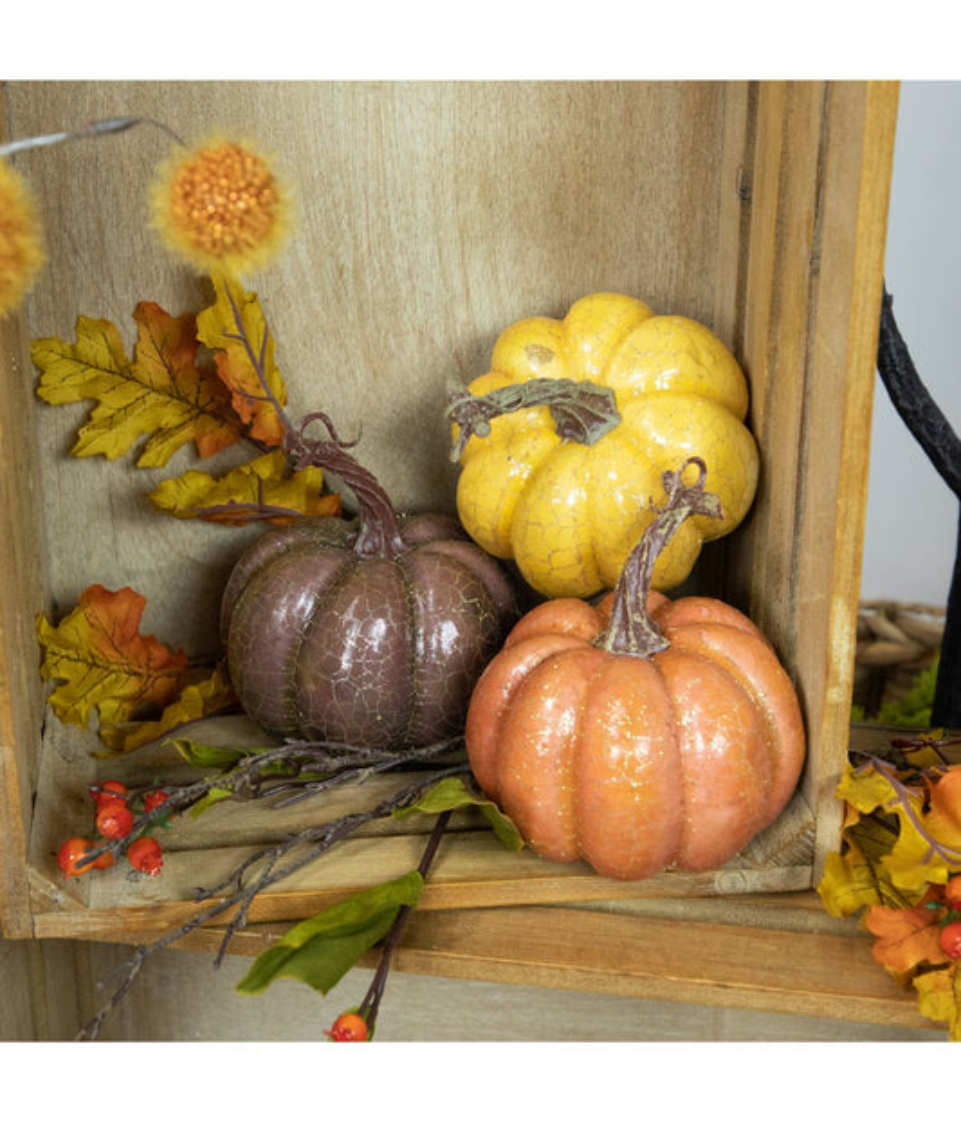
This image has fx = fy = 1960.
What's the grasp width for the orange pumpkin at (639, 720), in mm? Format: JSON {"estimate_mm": 99}
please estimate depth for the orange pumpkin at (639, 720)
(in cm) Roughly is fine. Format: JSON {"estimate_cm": 59}
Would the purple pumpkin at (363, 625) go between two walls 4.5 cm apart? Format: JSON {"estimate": false}
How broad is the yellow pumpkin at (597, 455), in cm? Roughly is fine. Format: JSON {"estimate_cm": 11}
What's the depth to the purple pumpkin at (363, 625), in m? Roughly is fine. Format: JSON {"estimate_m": 0.65}
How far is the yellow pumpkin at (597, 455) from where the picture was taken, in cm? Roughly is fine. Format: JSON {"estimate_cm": 64}
